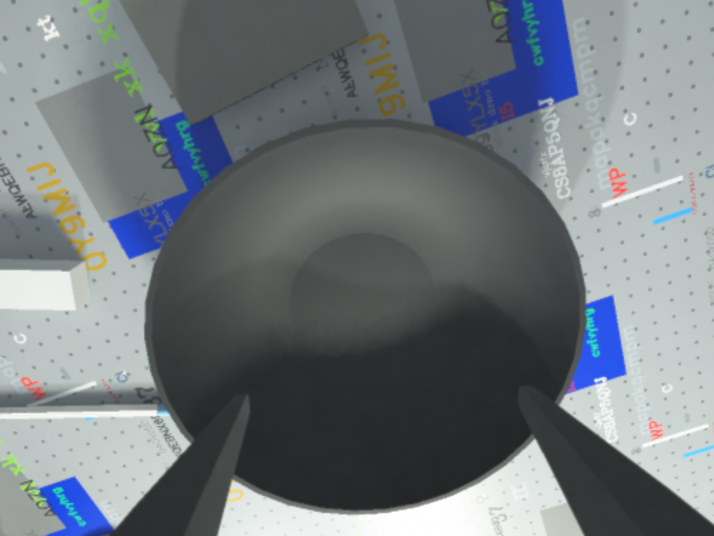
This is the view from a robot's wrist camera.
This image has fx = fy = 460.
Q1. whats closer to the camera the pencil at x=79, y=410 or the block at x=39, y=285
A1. block

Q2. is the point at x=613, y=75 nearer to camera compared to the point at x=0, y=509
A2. yes

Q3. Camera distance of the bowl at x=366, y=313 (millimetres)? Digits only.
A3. 249

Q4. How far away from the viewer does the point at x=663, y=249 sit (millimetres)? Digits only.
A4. 250

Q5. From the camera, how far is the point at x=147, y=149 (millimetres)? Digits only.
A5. 218

